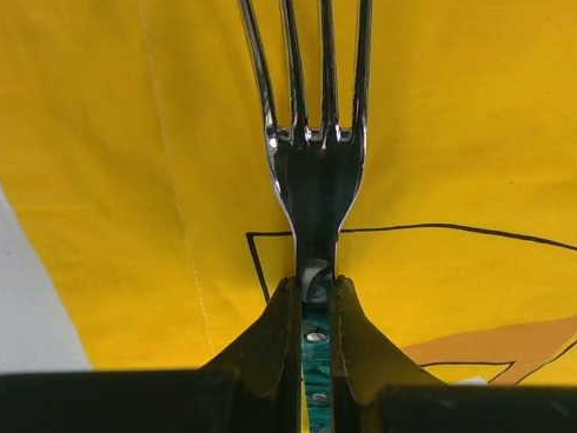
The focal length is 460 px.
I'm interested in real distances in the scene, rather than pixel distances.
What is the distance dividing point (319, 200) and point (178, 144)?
38 mm

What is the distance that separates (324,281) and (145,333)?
0.233 ft

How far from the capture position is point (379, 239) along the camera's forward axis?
0.482 ft

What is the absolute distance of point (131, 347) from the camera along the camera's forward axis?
165mm

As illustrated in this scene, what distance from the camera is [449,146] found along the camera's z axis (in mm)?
128

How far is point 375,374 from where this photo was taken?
2.89 inches

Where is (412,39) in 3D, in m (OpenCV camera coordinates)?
(0.030, -0.042, 0.109)

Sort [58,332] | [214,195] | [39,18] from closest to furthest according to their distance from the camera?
[39,18] < [214,195] < [58,332]

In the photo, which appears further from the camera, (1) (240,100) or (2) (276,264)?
(2) (276,264)

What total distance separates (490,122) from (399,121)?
2.7 centimetres

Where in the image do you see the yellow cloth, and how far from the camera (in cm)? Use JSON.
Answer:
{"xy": [496, 90], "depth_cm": 11.9}

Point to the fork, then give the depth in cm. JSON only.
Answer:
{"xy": [320, 178], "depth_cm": 11.6}

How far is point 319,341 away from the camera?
137mm

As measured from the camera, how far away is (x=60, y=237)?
132 mm

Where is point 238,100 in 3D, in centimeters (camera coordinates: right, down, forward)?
(-1.2, -2.8, 11.3)

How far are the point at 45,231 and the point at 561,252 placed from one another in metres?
0.171

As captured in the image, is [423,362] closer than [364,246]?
No

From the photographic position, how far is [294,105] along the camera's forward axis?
0.110 meters

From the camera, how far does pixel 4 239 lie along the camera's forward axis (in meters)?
0.130
